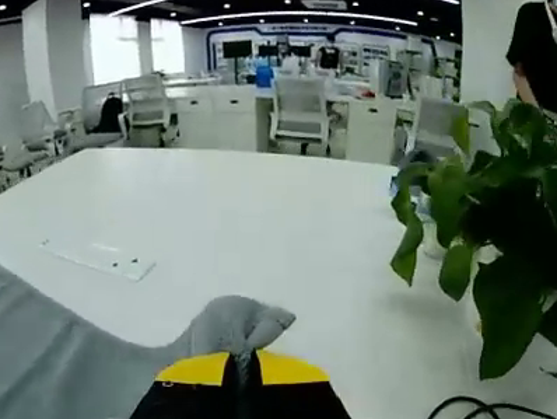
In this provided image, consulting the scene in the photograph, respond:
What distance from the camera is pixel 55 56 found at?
2.857 meters

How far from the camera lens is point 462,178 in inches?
10.96

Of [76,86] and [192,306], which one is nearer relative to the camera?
[192,306]

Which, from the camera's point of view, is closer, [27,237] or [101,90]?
[27,237]

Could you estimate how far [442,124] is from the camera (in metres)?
2.107

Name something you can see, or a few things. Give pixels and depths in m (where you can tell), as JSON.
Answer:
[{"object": "white counter", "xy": [234, 230], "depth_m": 0.517}, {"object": "potted plant", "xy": [526, 245]}]

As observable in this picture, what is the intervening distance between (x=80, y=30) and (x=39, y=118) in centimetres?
191.7

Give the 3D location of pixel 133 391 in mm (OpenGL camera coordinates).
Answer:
(-141, -186, -233)

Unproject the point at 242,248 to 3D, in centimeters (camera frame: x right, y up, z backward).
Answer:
(-5.7, -6.3, -47.1)

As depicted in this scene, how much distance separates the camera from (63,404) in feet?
0.641

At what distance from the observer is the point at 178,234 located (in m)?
0.499

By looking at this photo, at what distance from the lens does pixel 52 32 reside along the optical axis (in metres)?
2.681

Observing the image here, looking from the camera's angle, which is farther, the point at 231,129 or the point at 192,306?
the point at 231,129

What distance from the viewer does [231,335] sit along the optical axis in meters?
0.124

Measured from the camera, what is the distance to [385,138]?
2.349 m

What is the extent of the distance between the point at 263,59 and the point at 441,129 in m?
4.382

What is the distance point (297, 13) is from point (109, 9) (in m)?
3.960

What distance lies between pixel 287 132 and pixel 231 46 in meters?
3.755
